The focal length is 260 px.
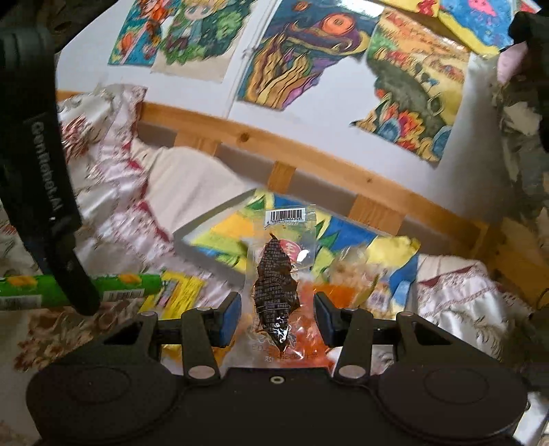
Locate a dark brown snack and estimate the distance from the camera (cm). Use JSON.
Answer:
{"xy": [276, 285], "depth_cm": 14.5}

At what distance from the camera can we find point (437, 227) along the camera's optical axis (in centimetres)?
48.9

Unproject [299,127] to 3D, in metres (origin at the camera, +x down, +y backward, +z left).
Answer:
(-0.253, -0.557, -0.050)

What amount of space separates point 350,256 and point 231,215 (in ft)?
0.79

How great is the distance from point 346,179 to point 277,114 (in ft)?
0.75

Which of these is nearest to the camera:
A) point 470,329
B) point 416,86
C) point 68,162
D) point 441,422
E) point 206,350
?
point 441,422

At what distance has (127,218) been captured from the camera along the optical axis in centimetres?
36.3

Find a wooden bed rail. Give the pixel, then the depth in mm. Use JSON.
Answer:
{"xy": [275, 144], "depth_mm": 514}

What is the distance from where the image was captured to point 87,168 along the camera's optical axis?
1.246 ft

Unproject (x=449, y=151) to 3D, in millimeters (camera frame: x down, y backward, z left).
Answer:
(-205, -490, -412)

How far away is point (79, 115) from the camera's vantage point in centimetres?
33.8

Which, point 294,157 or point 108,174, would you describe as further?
point 294,157

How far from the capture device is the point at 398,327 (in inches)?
3.22

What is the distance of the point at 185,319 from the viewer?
85 millimetres

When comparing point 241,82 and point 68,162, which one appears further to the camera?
point 241,82

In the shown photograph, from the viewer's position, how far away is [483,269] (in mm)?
361

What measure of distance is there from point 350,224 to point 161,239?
34.1 centimetres

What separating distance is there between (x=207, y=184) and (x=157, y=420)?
0.50 m

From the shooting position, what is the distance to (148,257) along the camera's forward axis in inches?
12.86
